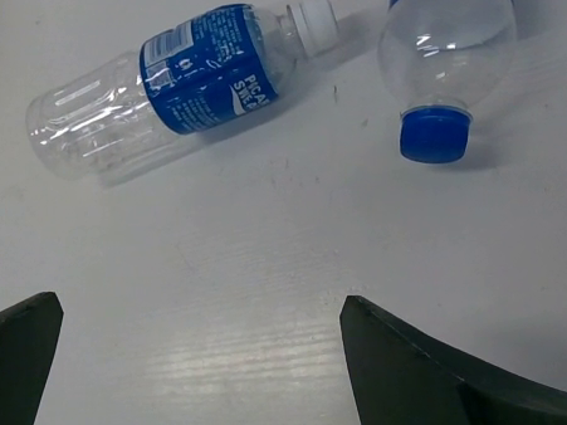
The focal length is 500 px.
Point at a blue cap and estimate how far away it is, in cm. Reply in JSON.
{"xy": [434, 130], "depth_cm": 22.7}
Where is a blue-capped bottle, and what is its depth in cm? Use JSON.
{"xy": [448, 44], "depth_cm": 22.8}
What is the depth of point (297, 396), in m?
0.27
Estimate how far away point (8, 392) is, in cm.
11.6
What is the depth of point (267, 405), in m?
0.28
